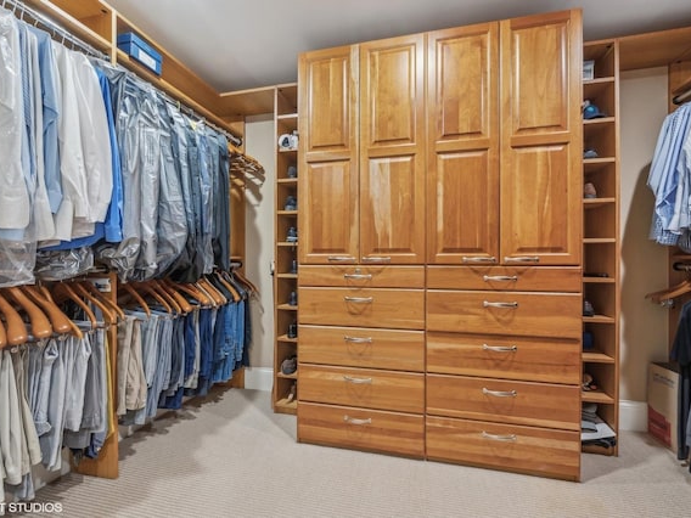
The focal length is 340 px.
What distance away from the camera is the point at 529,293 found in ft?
5.41

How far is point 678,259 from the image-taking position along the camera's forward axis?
81.8 inches

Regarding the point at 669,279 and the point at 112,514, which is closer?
the point at 112,514

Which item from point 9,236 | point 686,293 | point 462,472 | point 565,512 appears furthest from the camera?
point 686,293

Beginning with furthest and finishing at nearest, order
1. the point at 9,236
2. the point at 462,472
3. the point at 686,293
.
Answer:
the point at 686,293
the point at 462,472
the point at 9,236

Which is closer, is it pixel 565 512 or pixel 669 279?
pixel 565 512

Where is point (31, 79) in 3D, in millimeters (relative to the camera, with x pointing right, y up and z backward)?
(-1131, 647, -1230)

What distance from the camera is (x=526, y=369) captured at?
165cm

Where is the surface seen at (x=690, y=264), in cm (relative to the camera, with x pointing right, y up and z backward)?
(208, -3, -198)

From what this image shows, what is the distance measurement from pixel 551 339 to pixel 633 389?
3.90 ft

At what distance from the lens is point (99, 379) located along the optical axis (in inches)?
61.7

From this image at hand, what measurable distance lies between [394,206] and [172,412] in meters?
2.11

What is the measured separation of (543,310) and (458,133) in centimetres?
100

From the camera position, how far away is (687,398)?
5.61 ft

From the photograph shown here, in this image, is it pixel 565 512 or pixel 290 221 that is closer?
pixel 565 512

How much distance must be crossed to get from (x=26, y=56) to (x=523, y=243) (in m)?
2.18

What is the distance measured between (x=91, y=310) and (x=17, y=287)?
0.98 ft

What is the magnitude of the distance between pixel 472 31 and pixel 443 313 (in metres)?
1.47

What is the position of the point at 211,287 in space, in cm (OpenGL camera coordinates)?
(-95, -20, -240)

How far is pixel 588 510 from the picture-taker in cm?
144

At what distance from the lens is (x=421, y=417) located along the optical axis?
178cm

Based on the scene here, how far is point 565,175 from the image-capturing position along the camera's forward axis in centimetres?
161

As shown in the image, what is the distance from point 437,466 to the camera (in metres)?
1.76
